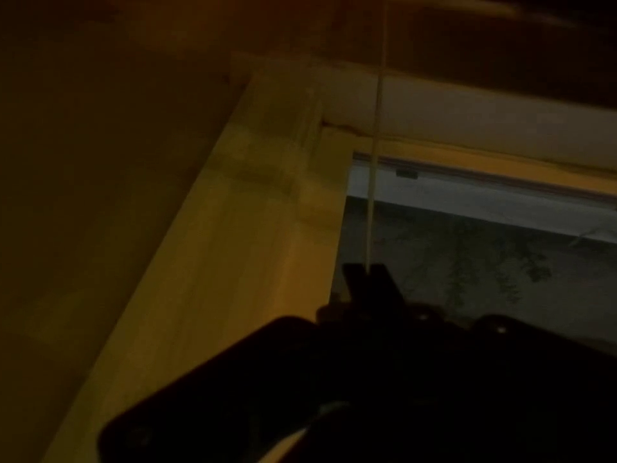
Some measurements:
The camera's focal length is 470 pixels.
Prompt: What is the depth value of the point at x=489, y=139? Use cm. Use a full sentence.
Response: The point at x=489, y=139 sits 66.4 centimetres from the camera.

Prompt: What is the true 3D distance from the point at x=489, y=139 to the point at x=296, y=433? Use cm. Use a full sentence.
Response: A straight line from the point at x=489, y=139 to the point at x=296, y=433 would be 62.7 centimetres long.

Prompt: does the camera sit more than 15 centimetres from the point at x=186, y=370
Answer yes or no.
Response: yes

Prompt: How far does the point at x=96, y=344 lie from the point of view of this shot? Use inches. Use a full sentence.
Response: The depth of the point at x=96, y=344 is 13.7 inches.

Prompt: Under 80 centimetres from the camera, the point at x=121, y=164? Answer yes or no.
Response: yes

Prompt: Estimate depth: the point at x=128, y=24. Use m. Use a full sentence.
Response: Along the camera's viewing axis, the point at x=128, y=24 is 0.775 metres out.

